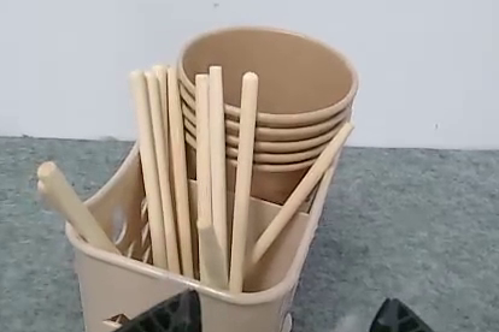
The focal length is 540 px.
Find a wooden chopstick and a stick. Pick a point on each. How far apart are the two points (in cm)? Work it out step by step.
Wooden chopstick: at (174, 96), depth ≈ 21.8 cm
Stick: at (332, 150), depth ≈ 21.2 cm
Gap in the image plane ≈ 6.6 cm
Depth gap = 21.8 - 21.2 = 0.6 cm
Total distance = sqrt(gap in the image plane^2 + depth gap^2) = sqrt(6.6^2 + 0.6^2) = 6.6 cm
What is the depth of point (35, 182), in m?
0.436
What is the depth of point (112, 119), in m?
0.485
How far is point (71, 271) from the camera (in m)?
0.366
